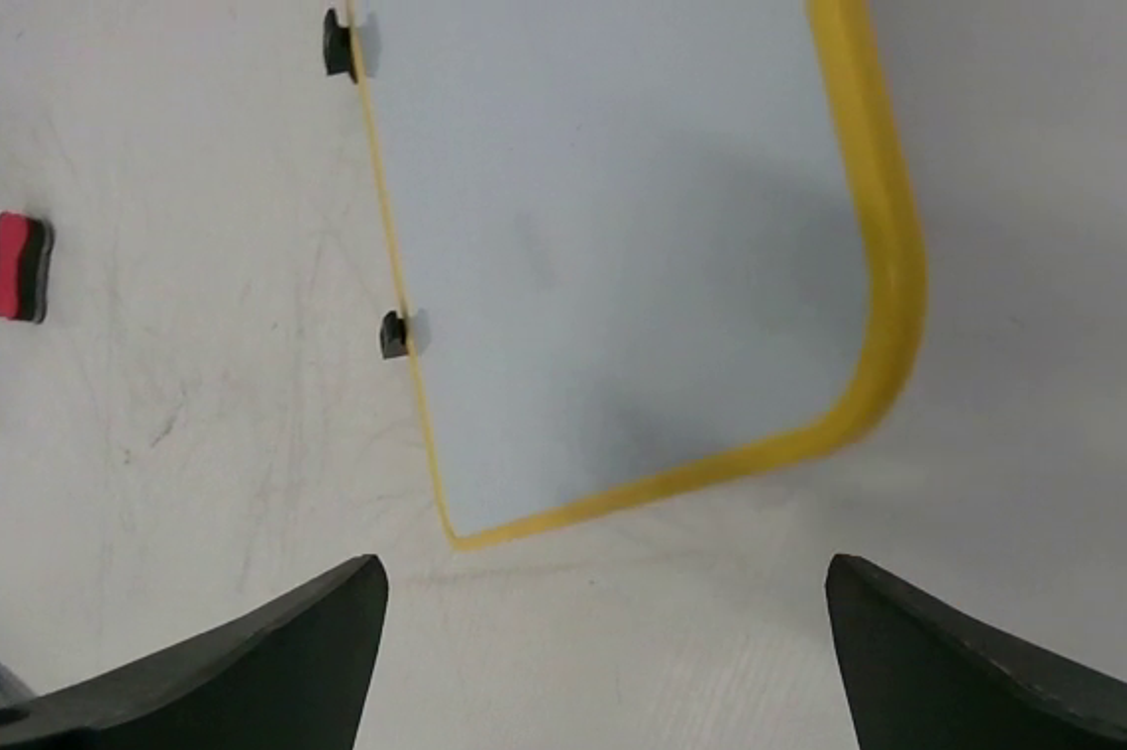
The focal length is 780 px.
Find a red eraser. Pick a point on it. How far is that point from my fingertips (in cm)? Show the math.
Where the fingertips would meet: at (602, 576), depth ≈ 14.9 cm
Red eraser: at (24, 238), depth ≈ 51.4 cm
Forward = object depth - fingertip depth = 51.4 - 14.9 = 36.5 cm
Right of the fingertips ≈ -39.2 cm
Down from the fingertips ≈ -18.3 cm
Straight-line distance = sqrt(forward^2 + right^2 + down^2) = sqrt(36.5^2 + (-39.2)^2 + (-18.3)^2) = 56.6 cm
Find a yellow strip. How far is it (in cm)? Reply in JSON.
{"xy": [791, 446], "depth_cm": 12.7}
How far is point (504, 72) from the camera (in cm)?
24.1
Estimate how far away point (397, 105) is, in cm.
32.7
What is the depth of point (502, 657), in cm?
36.8
